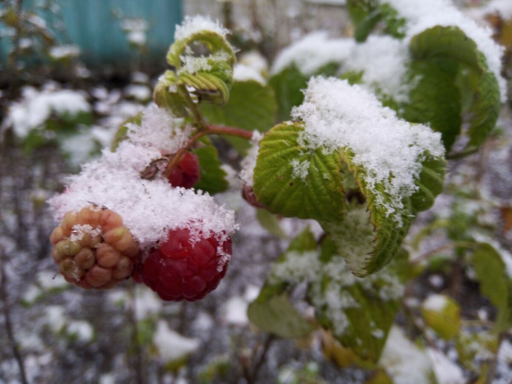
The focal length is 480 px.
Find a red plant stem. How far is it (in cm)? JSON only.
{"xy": [203, 133], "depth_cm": 11.0}
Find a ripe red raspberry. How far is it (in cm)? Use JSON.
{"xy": [184, 266], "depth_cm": 9.5}
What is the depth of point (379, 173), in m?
0.089
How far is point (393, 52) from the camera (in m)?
0.125
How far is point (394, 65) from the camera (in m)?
0.121
